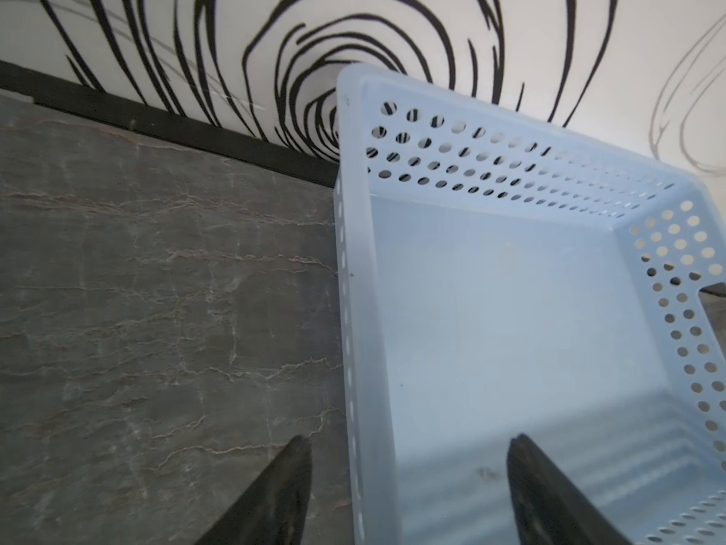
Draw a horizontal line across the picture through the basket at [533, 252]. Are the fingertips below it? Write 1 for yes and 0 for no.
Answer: 1
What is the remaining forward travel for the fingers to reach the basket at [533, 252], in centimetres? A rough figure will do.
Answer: 18 centimetres
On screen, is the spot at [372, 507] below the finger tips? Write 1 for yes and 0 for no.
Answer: 1
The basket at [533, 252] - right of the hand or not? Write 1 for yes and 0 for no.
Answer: 1
